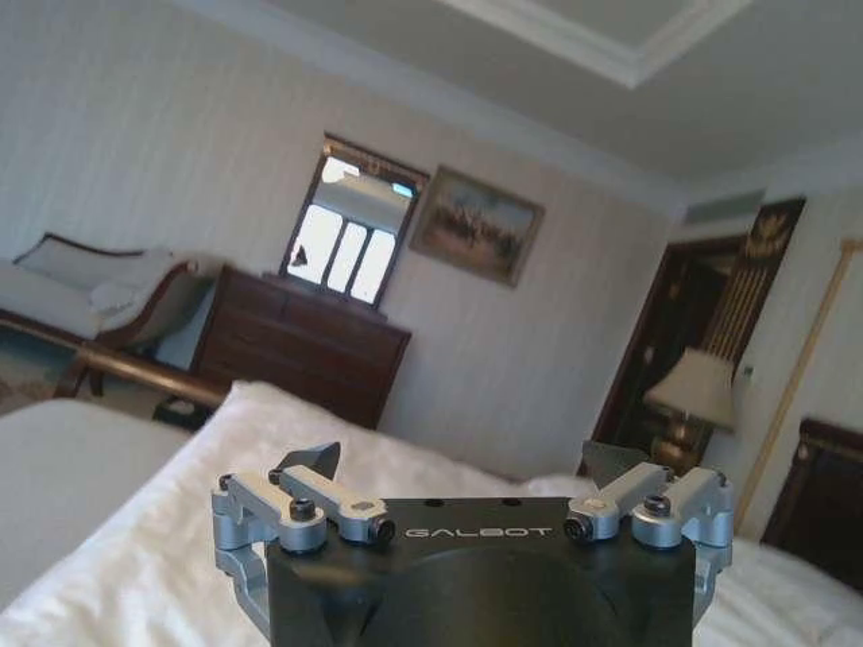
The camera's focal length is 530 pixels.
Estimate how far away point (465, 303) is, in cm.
372.9
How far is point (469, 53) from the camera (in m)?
3.011
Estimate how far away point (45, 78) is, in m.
3.269
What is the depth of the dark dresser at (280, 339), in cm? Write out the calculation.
Real size: about 113.8 cm
Edges: (208, 318), (395, 373)
Apparent size = sqrt((395 - 208)^2 + (373 - 318)^2) = 195 px
Depth = focal length * real size / apparent size = 530 * 113.8 / 195 = 309.3 cm
